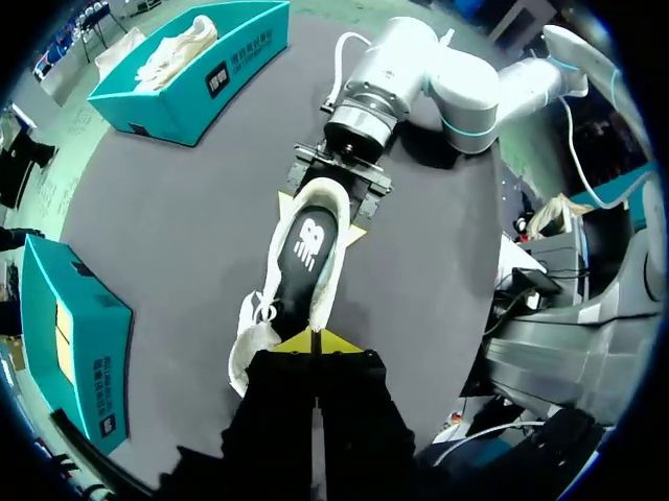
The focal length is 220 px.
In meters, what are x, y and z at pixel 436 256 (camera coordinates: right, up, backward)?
(0.184, -0.011, -0.340)

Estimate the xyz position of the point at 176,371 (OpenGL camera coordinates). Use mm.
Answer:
(-242, -195, -254)

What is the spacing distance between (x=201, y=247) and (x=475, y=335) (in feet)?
1.647

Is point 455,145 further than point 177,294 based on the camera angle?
Yes

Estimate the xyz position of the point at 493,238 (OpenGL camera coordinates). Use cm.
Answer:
(35.2, 2.4, -36.9)

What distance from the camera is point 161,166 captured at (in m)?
0.295

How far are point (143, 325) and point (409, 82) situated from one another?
528mm

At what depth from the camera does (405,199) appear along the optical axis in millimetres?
346

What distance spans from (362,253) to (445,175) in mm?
237

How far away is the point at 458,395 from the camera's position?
0.312 m

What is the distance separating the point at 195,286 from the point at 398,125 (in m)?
0.456

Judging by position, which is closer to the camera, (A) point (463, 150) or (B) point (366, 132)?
(B) point (366, 132)

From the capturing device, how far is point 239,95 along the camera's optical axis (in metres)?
0.334

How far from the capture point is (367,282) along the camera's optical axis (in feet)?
1.042

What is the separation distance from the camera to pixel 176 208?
291 mm

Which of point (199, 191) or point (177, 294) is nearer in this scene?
point (177, 294)

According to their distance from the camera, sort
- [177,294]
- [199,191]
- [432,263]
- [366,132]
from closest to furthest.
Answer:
[366,132] → [177,294] → [199,191] → [432,263]

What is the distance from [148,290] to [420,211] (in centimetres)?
47.0

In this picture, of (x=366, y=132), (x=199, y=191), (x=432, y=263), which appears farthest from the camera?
(x=432, y=263)

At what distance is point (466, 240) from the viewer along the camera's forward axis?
355 mm

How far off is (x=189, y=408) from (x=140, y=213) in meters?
0.345

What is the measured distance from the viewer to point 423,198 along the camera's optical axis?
35.2 cm

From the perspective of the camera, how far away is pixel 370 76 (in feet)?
0.675
